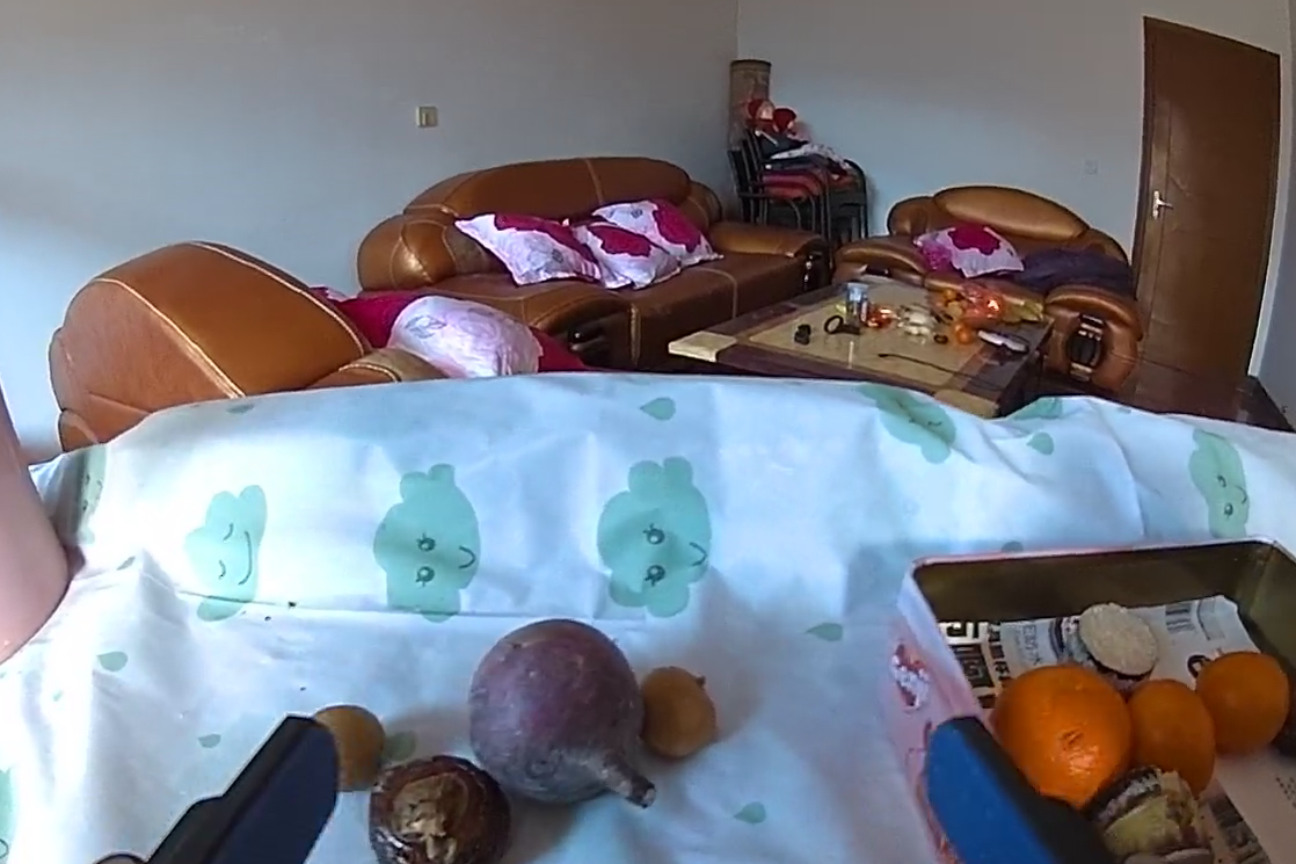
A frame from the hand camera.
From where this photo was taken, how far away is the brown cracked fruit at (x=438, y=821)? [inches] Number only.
6.3
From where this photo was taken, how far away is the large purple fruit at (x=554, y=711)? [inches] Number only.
6.7
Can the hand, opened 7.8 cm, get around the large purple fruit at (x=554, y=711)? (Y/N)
Y
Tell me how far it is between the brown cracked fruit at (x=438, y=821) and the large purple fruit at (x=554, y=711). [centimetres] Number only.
4.1
